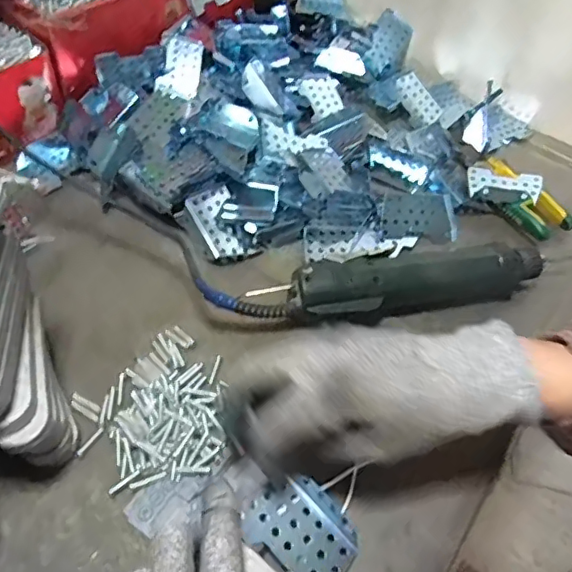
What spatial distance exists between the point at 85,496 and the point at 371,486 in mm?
176

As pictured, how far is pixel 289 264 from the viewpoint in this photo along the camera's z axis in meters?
0.476

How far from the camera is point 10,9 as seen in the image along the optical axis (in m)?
0.520

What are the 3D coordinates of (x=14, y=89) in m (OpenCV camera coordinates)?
(-0.242, -0.176, 0.497)

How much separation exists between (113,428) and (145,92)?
369 millimetres

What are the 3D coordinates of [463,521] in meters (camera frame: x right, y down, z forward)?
(0.111, 0.147, 0.351)

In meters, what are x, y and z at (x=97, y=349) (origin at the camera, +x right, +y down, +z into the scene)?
(-0.138, 0.046, 0.414)

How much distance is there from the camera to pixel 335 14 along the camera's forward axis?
0.667m

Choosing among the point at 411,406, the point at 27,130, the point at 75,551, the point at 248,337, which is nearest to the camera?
the point at 411,406

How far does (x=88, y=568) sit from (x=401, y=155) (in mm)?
424

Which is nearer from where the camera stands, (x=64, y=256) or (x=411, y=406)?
(x=411, y=406)

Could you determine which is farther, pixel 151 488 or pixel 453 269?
pixel 453 269

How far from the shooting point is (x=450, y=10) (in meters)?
0.623

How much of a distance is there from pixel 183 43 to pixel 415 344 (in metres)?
0.439

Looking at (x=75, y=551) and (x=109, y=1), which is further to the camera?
(x=109, y=1)

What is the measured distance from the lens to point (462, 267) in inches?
17.48

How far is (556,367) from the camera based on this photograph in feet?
1.004

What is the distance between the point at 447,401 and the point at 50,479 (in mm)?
242

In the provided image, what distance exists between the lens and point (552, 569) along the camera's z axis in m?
1.072

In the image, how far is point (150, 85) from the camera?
587 millimetres

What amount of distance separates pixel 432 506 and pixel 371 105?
452 millimetres

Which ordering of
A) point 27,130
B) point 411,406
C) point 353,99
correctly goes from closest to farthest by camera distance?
point 411,406 → point 27,130 → point 353,99

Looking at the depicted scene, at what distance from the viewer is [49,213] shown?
1.589 ft
